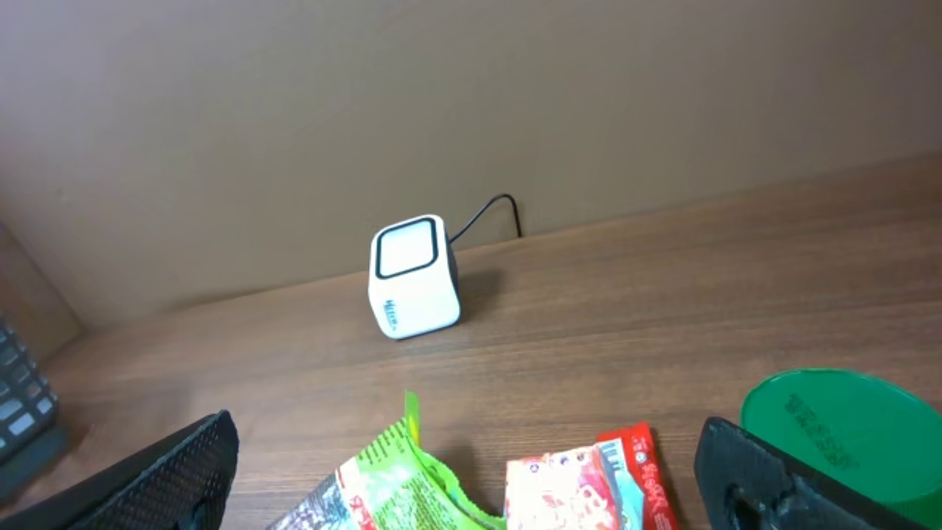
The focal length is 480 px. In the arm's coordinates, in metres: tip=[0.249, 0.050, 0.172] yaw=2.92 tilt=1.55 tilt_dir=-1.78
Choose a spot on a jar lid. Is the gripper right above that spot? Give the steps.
Jar lid: pixel (839, 420)
Where the gripper would land: below the picture
Error right in the picture ≈ 0.115 m
Error up in the picture ≈ 0.066 m
Picture right, in the arm's axes = (cos(yaw), sin(yaw)) = (cos(2.92), sin(2.92)) = (-0.976, 0.220)
Picture up, in the arm's axes = (-sin(yaw), cos(yaw)) = (-0.220, -0.976)
Move = error right · picture right + error up · picture up = 0.115 · (-0.976, 0.220) + 0.066 · (-0.220, -0.976) = (-0.127, -0.039) m
Goal = tip + move = (0.249, 0.050) + (-0.127, -0.039) = (0.122, 0.011) m
Distance to move = √((-0.127)² + (-0.039)²) = 0.133 m
Lined up (within 0.02 m)? 0.133 ≥ 0.02, so no
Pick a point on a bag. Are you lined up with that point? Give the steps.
Bag: pixel (398, 486)
Where the gripper would land: below the picture
Error right in the picture ≈ -0.087 m
Error up in the picture ≈ 0.117 m
Picture right, in the arm's axes = (cos(yaw), sin(yaw)) = (cos(2.92), sin(2.92)) = (-0.976, 0.220)
Picture up, in the arm's axes = (-sin(yaw), cos(yaw)) = (-0.220, -0.976)
Move = error right · picture right + error up · picture up = -0.087 · (-0.976, 0.220) + 0.117 · (-0.220, -0.976) = (0.059, -0.133) m
Goal = tip + move = (0.249, 0.050) + (0.059, -0.133) = (0.308, -0.083) m
Distance to move = √(0.059² + (-0.133)²) = 0.145 m
Lined up (within 0.02 m)? 0.145 ≥ 0.02, so no
